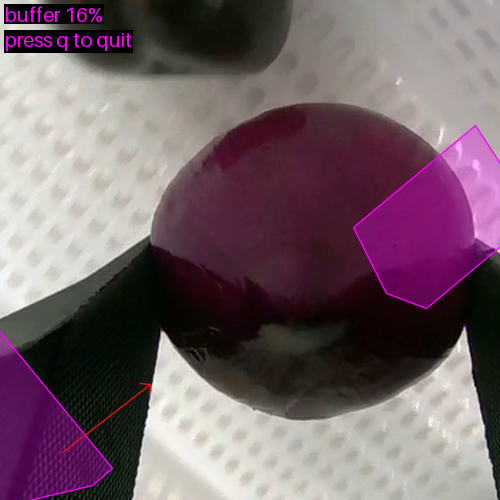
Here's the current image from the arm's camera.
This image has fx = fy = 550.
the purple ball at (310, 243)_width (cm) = 7.5
